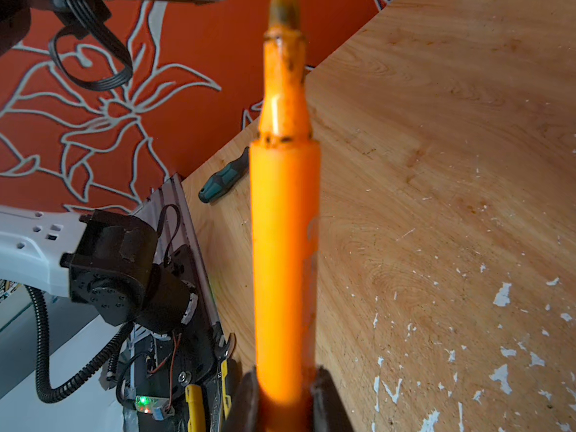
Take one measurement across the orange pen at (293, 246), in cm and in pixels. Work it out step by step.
Physical size ≈ 1.3 cm
Opposite edges: (253, 246), (317, 246)
Apparent size = 317 - 253 = 64 px
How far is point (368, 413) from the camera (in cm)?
25.0
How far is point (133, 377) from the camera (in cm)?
39.8
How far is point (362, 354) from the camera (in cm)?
27.7
